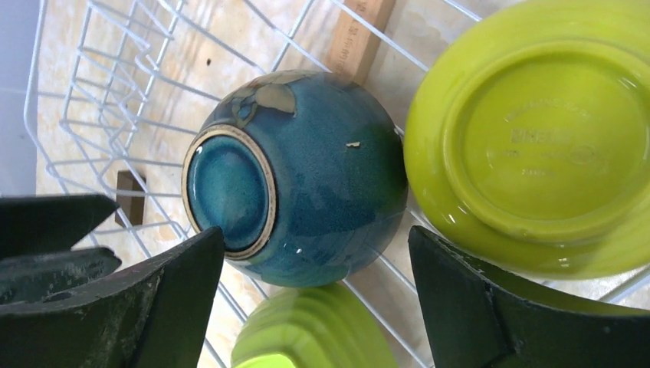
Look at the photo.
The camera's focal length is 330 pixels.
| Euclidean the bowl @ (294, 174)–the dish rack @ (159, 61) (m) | 0.257 |
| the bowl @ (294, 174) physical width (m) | 0.104 |
